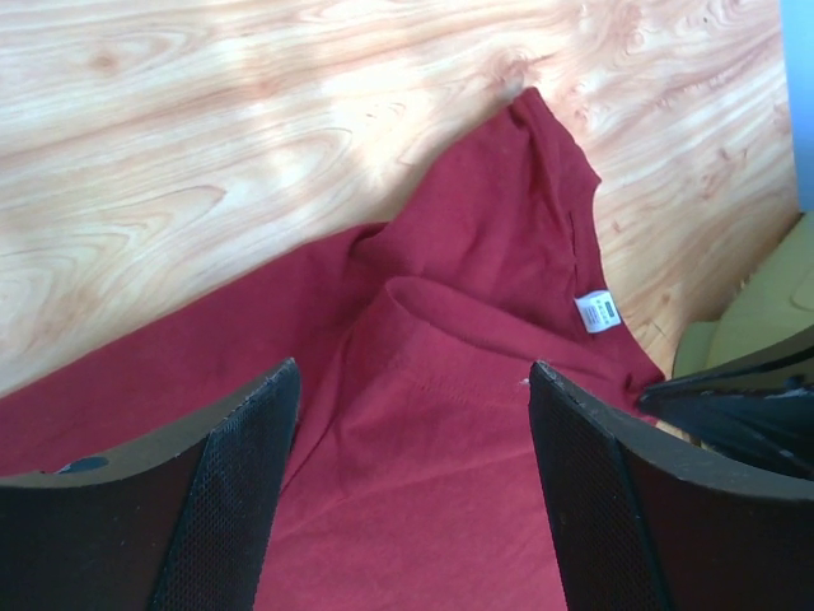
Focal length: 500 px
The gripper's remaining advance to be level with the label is 11.6 cm.
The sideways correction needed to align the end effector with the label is 11.2 cm right.
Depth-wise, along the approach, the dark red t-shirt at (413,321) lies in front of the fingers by 5.4 cm.
